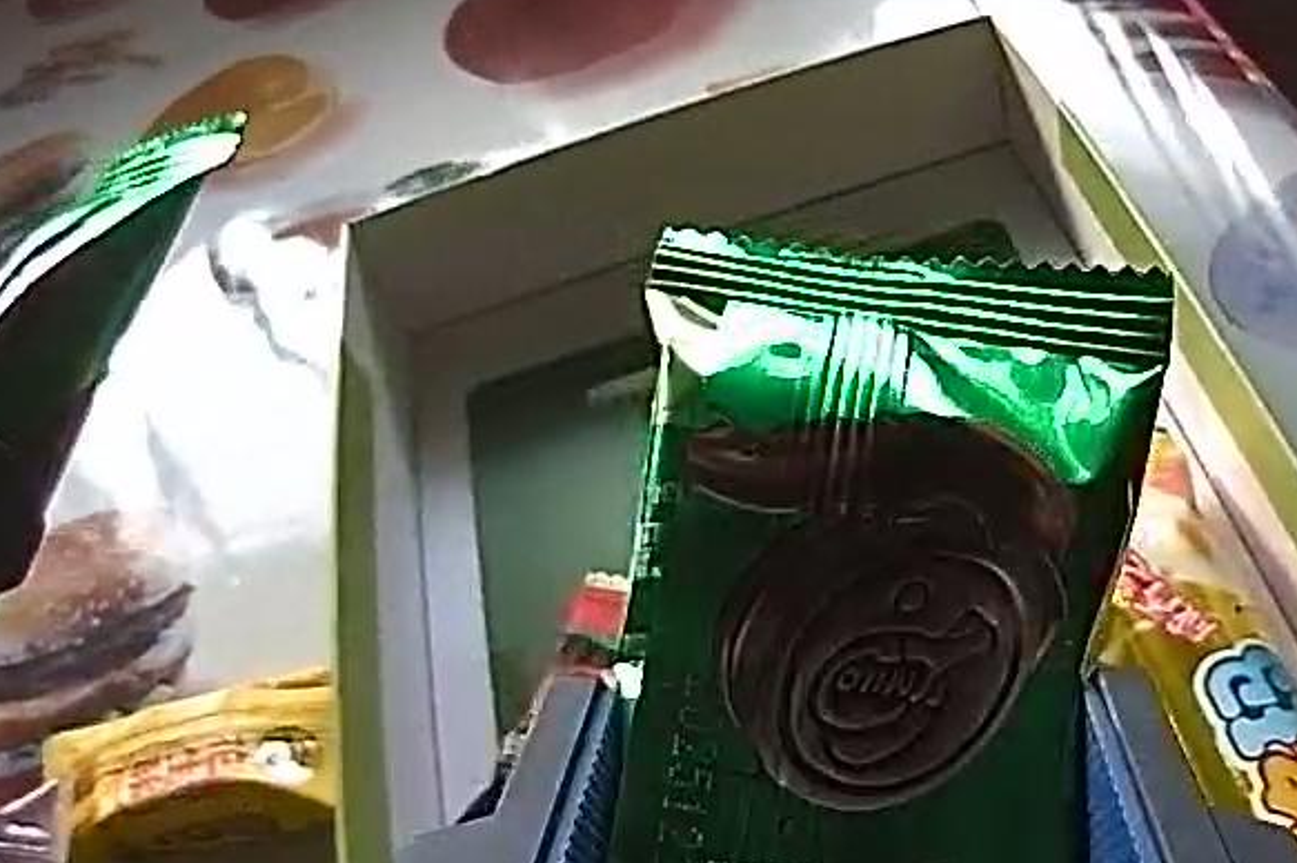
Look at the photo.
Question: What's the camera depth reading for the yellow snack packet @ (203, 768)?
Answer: 21.0 cm

